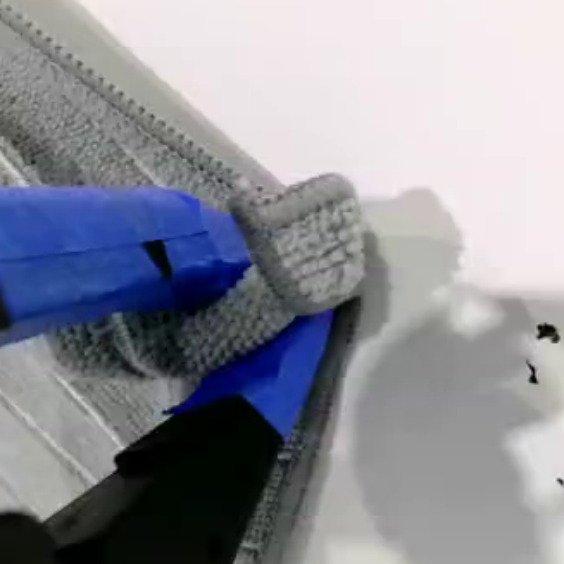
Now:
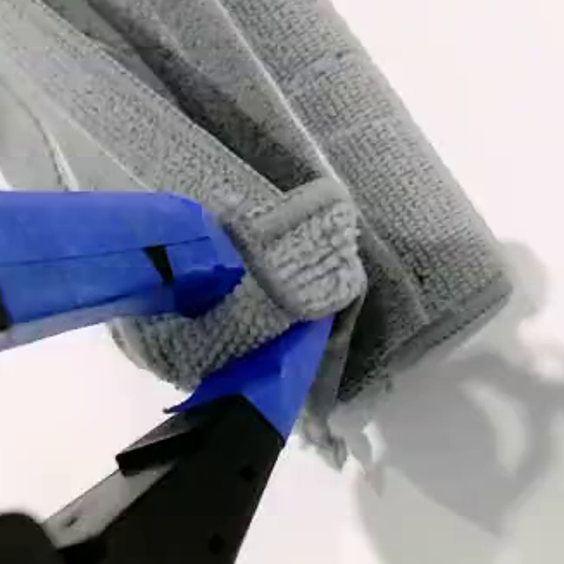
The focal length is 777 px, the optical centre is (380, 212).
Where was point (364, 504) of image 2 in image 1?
out of view
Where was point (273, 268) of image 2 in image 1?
moved
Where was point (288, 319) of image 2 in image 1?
moved
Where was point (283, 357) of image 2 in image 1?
on the gripper
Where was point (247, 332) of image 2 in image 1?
moved
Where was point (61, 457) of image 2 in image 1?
out of view
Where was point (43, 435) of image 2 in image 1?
out of view
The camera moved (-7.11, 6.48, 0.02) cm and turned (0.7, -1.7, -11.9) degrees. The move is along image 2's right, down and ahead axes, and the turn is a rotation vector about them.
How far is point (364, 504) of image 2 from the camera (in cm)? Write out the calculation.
Match in image 1: out of view, so can't triangulate
Estimated depth ≈ 20.0 cm
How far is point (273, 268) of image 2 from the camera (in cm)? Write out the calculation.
Match in image 1: it moved, so can't triangulate
Estimated depth ≈ 12.7 cm
